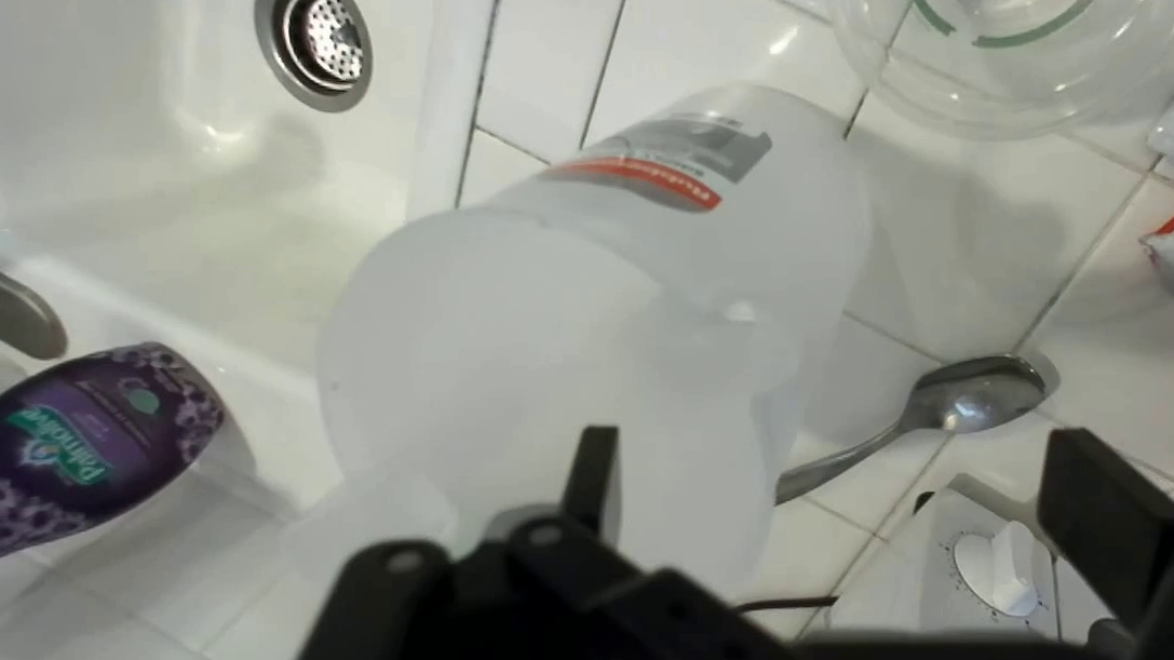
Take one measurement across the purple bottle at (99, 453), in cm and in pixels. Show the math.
True span ≈ 10.8 cm
Edges: (69, 359), (119, 515)
Span in pixels = √((119 - 69)² + (515 - 359)²) = 164 px
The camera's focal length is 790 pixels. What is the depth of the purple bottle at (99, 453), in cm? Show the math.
Distance from the camera = focal length · true span / span in pixels = 790 · 10.8 / 164 = 52.0 cm
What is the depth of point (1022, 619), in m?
0.33
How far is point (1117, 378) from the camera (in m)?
0.35
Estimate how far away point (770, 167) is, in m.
0.25
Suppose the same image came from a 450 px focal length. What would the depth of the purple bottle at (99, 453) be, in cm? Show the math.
Distance from the camera = focal length · true span / span in pixels = 450 · 10.8 / 164 = 29.6 cm
